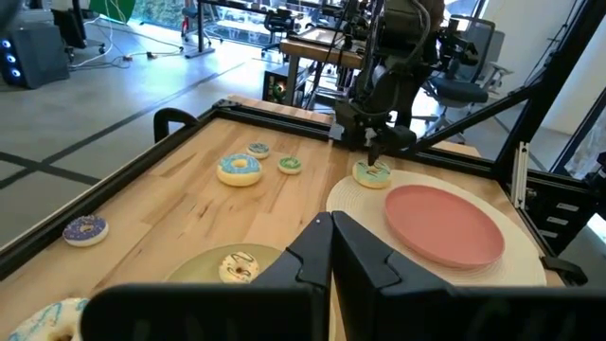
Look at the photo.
**Question:** Estimate the distance between the camera and the surface at [477, 227]. Measure in meters.
**Answer:** About 0.53 meters

**Question:** What depth would a depth sensor at the camera report for the surface at [50, 166], in meters?
**Answer:** About 1.86 meters

**Question:** How much farther off is the surface at [500, 78] than the surface at [64, 242], in meters?
**Answer:** About 3.01 meters

**Question:** I need to know: is the surface at [89, 127] nearer the camera than the surface at [414, 279] is?
**Answer:** No

